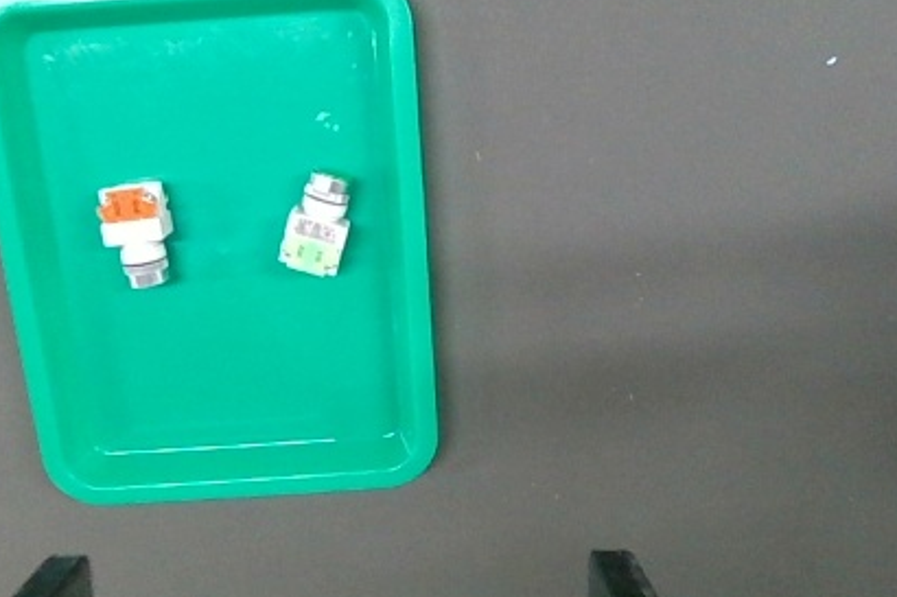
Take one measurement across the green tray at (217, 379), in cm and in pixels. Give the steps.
Physical span ~ 26.5 cm
Opposite edges: (2, 253), (427, 221)
Span in the image = sqrt((427 - 2)**2 + (253 - 221)**2) = 426 px
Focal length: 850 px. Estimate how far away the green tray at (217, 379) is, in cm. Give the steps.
Distance from the camera = focal length * physical span / span in the image = 850 * 26.5 / 426 = 52.9 cm
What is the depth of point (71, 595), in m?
0.141
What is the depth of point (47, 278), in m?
0.544
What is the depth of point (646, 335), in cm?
57.2
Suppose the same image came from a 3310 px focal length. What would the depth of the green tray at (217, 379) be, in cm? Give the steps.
Distance from the camera = focal length * physical span / span in the image = 3310 * 26.5 / 426 = 205.9 cm
